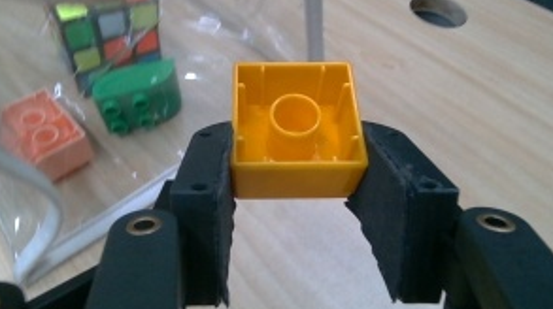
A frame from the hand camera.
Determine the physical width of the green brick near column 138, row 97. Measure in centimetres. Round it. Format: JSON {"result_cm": 5}
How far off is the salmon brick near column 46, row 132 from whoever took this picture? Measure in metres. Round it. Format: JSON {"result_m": 0.22}
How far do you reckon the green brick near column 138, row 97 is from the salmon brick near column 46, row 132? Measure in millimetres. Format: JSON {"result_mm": 51}
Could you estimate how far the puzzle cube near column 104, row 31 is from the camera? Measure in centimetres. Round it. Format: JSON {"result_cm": 23}
